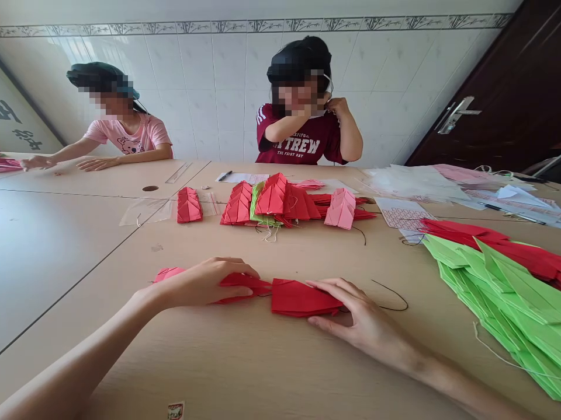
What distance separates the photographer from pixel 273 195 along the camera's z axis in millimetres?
432

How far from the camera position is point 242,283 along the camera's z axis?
26.5cm

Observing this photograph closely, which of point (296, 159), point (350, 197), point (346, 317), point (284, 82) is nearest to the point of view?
point (346, 317)

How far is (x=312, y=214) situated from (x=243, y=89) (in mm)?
1655

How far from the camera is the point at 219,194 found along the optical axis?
0.561 m

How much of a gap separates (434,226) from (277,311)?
464 mm

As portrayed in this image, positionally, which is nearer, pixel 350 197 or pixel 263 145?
pixel 350 197

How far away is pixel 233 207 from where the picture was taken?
17.68 inches

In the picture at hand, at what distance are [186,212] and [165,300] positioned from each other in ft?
0.987

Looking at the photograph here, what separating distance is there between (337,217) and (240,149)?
5.659 feet

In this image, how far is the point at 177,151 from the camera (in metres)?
1.846

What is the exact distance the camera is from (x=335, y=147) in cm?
94.5

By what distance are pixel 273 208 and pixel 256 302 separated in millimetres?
232

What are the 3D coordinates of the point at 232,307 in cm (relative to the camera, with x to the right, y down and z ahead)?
(-6.8, 18.3, 25.1)

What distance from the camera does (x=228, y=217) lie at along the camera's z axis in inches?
16.58

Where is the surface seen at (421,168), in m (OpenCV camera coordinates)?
(0.583, -0.232, 0.924)

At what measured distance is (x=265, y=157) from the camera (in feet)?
3.149

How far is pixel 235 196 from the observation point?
48.9cm

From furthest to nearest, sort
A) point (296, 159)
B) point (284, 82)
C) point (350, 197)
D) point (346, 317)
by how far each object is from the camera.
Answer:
point (296, 159)
point (284, 82)
point (350, 197)
point (346, 317)

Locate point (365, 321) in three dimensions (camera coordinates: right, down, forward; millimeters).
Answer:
(93, 166, 229)

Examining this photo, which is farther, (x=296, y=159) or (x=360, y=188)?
(x=296, y=159)

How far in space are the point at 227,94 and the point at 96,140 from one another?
3.708 ft

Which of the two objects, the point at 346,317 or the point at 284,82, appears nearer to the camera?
the point at 346,317
